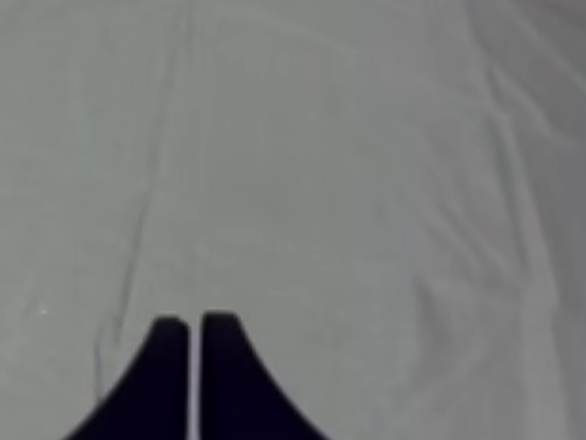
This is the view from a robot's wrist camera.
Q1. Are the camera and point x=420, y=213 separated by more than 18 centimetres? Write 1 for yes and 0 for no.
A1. 1

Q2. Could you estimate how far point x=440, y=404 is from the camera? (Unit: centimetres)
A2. Approximately 31.9 centimetres.

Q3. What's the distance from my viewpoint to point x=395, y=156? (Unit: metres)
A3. Approximately 0.424 metres.

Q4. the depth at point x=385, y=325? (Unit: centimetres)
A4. Approximately 34.0 centimetres.

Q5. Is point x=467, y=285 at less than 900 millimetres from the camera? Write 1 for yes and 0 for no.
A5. 1

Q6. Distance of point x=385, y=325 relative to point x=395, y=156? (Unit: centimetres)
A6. Approximately 12.1 centimetres.

